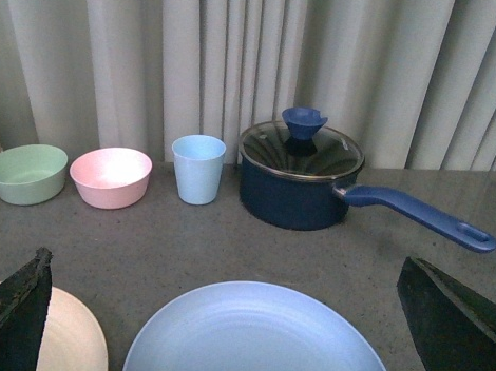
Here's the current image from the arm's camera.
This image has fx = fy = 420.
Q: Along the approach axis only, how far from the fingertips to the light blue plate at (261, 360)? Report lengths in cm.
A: About 17.2 cm along the axis.
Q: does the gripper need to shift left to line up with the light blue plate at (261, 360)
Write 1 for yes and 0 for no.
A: 0
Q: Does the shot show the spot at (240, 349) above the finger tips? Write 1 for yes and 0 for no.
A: 0.
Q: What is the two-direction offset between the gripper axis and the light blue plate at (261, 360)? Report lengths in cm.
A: Move the gripper 6.0 cm right and 27.1 cm down.
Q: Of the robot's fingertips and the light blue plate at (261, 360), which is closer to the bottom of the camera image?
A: The light blue plate at (261, 360) is closer to the bottom edge than the robot's fingertips.
